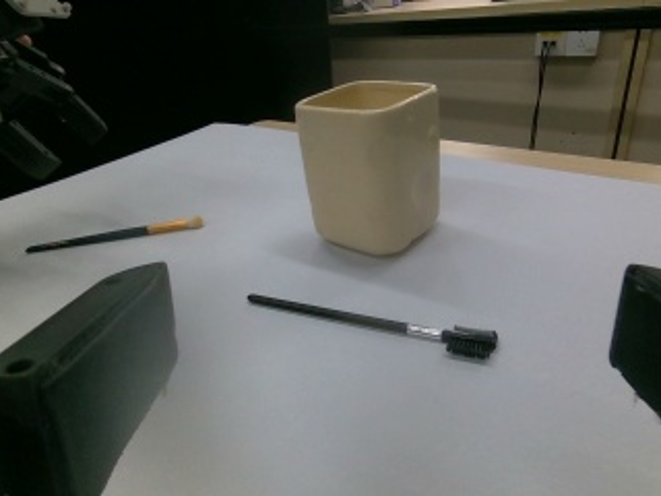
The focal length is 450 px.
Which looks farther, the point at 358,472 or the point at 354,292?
the point at 354,292

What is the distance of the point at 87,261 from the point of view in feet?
1.284

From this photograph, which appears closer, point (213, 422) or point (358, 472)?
point (358, 472)

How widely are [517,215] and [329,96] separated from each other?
0.586 ft

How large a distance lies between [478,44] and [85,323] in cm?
159.4

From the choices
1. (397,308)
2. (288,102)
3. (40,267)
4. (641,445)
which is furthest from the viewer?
(288,102)

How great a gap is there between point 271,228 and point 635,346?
33.7 centimetres

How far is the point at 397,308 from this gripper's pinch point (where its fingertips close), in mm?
175

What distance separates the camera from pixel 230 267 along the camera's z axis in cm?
35.1

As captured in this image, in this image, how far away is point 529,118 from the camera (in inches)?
56.23

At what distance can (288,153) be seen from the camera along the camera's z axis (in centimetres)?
57.2

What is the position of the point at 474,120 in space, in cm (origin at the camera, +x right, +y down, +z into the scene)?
(50.4, -44.5, 154.5)

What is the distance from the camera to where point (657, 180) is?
1.386 ft

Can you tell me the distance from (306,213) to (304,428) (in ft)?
0.761

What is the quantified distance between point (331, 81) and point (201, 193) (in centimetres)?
112.2

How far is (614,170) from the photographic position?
1.481ft

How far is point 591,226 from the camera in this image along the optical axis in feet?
1.092

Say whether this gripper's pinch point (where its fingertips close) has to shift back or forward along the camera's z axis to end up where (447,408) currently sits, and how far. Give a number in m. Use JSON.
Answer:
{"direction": "forward", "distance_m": 0.101}

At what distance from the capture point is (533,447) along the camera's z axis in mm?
188

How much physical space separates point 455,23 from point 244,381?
1.125 metres

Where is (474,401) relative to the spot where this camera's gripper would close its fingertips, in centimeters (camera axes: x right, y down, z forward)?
(5.5, 6.8, 10.1)

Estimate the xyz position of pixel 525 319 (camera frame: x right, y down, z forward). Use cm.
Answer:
(11.4, 4.1, 25.6)

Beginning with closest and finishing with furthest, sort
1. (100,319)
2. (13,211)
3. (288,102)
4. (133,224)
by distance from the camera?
(100,319), (133,224), (13,211), (288,102)

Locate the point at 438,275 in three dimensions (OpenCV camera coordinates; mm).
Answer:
(75, 19, 305)

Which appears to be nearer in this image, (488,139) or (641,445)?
(641,445)

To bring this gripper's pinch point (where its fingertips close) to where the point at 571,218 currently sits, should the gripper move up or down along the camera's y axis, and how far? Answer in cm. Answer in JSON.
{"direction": "up", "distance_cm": 3.0}

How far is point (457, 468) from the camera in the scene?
18.6cm
